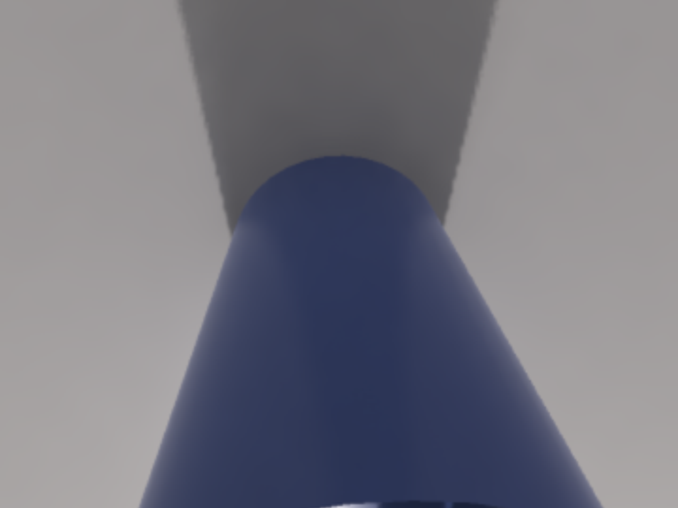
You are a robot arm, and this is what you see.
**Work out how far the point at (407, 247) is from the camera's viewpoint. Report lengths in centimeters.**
Around 12.9 cm.

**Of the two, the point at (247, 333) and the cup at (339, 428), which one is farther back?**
The point at (247, 333).

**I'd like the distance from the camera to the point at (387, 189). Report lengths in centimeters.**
About 15.5 cm from the camera.

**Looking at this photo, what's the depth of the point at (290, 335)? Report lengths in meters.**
Approximately 0.102 m.

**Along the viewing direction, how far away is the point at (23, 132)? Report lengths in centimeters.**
About 16.1 cm.

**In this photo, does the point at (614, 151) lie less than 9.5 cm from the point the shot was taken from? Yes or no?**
No

